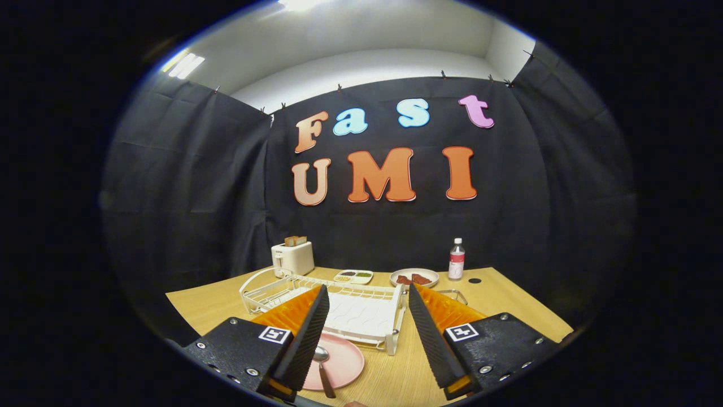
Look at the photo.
Euclidean the light wooden table @ column 508, row 299–the white toaster @ column 292, row 257 - 30 inches
depth at the pale plate @ column 413, row 277 - 27 inches
further back: the white toaster @ column 292, row 257 or the light wooden table @ column 508, row 299 - the white toaster
the spot at pixel column 324, row 109 minus the spot at pixel column 506, row 263 depth - 13 inches
